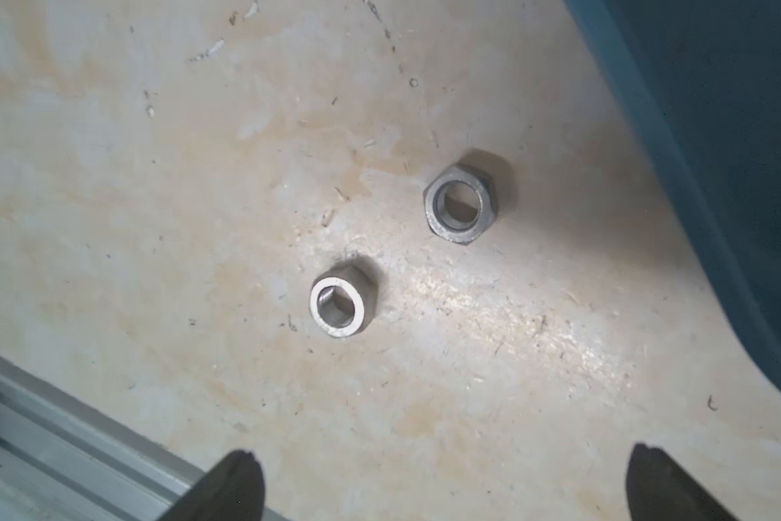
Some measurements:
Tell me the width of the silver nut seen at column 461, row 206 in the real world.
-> 27 mm
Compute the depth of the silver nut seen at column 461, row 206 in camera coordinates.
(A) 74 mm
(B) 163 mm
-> B
